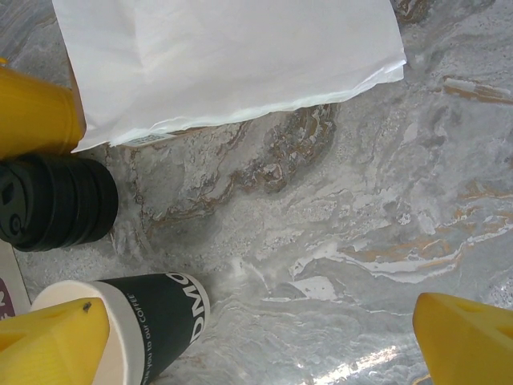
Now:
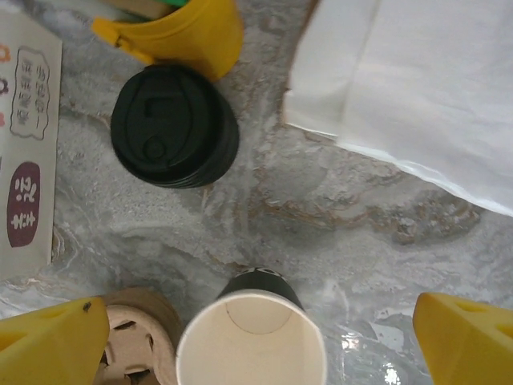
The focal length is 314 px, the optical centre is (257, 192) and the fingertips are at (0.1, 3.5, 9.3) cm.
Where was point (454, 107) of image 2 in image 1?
[220, 49]
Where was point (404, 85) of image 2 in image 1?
[179, 60]
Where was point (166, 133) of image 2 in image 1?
[16, 209]
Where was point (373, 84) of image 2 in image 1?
[159, 76]
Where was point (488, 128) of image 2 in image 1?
[247, 47]
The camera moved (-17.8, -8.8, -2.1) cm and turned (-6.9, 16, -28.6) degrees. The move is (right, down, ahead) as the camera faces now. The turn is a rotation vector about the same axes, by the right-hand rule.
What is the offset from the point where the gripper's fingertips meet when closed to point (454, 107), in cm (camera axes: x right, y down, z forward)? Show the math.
Match in image 1: (220, 49)
Lens distortion: small
Corrected for the turn = (220, 49) rotated by (6.9, -16, 28.6) degrees = (218, -29)
Shift in x = 218 - 454 = -236 px
Pixels from centre = 218 - 257 = -39 px
Depth = (focal length * move right - pixels from centre * move ahead) / shift = (314 * (-17.8) - (-39) * (-2.1)) / (-236) = (-5589.2 - 81.9) / (-236) = -5671.1 / (-236) = 24.0 cm
Right of the camera ≈ 15.3 cm
Down from the camera ≈ -6.6 cm
Offset = (right, down, depth) - fingertips = (15.3, -6.6, 24.0) - (0.1, 3.5, 9.3) = (15.2, -10.1, 14.7) cm
Between the fingers? no
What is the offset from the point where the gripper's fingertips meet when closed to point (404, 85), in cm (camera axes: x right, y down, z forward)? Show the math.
Match in image 1: (179, 60)
Lens distortion: small
Corrected for the turn = (179, 60) rotated by (6.9, -16, 28.6) degrees = (170, -48)
Shift in x = 170 - 404 = -234 px
Pixels from centre = 170 - 257 = -87 px
Depth = (focal length * move right - pixels from centre * move ahead) / shift = (314 * (-17.8) - (-87) * (-2.1)) / (-234) = (-5589.2 - 182.7) / (-234) = -5771.9 / (-234) = 24.7 cm
Right of the camera ≈ 11.7 cm
Down from the camera ≈ -8.5 cm
Offset = (right, down, depth) - fingertips = (11.7, -8.5, 24.7) - (0.1, 3.5, 9.3) = (11.6, -12.0, 15.4) cm
Between the fingers? no
